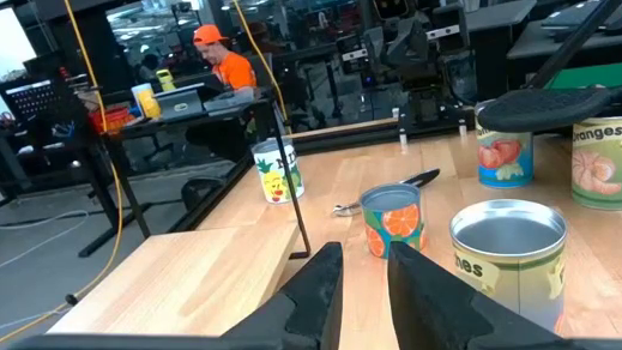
[request] how about pixel <308, 47>, is it farther than 2000 millimeters from the camera
True or false?
[reply] true
[request] In terms of depth, which comes first from the camera: pixel <429, 163> or pixel <127, 313>?
[reply] pixel <127, 313>
[request] How much distance separates the camera from pixel <59, 194> (mm)?
[reply] roughly 4320 millimeters
[request] farther from camera: pixel <409, 179> or pixel <6, 282>?
[reply] pixel <6, 282>
[request] 700 millimeters — is pixel <604, 195> closer than that to the camera? True or false?
[reply] true
[request] If you measured straight from pixel <59, 194> to pixel <429, 163> with a ruler, what would you get (mm)?
[reply] roughly 4741 millimeters
